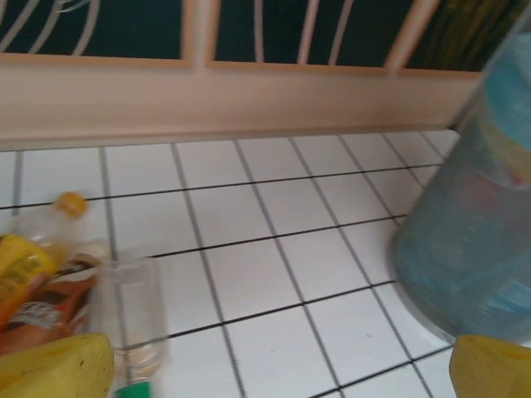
Centering the tool tip on the bottle seen at (26, 255) calls for a sideways translation of 23.5 cm left.
Counting only the direction the gripper points, the bottle seen at (26, 255) is ahead of the jaw tips by 21.2 cm.
